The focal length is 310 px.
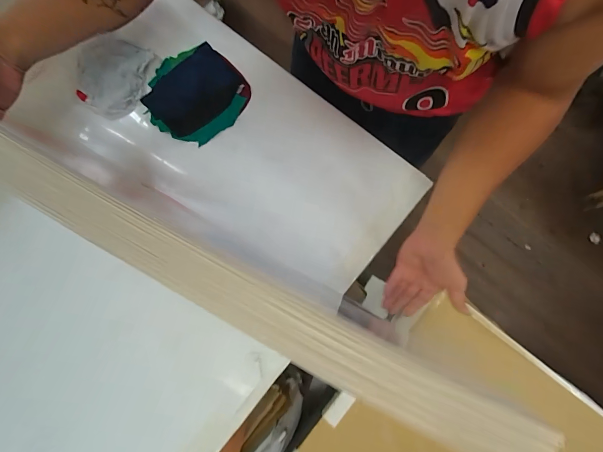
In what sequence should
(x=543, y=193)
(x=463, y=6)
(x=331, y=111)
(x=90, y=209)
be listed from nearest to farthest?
(x=463, y=6) < (x=90, y=209) < (x=331, y=111) < (x=543, y=193)

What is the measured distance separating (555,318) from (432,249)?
1187mm

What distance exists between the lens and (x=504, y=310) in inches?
53.50

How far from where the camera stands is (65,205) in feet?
0.88

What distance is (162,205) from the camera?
53.7 cm

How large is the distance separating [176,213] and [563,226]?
61.55 inches

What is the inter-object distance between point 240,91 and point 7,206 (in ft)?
1.83

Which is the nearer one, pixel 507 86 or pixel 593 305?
pixel 507 86

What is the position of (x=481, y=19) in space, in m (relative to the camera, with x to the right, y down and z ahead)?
(0.124, -0.143, 0.216)

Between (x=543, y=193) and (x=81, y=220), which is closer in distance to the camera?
(x=81, y=220)

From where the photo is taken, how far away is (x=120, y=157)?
0.56 metres

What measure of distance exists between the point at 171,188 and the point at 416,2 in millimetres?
462

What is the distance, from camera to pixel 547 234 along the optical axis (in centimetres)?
137.0

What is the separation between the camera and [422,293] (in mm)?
518

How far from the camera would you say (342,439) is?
51.6 cm

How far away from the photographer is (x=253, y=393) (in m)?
0.49

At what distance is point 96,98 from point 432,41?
22.82 inches

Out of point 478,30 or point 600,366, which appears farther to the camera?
point 600,366

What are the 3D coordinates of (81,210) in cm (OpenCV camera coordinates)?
(-18.9, -1.3, 26.8)

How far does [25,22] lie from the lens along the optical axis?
421mm

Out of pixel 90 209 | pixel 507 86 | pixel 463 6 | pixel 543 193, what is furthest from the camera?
pixel 543 193

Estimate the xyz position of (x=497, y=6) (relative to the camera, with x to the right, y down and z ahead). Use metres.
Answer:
(0.127, -0.142, 0.202)

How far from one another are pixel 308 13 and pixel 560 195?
1575mm
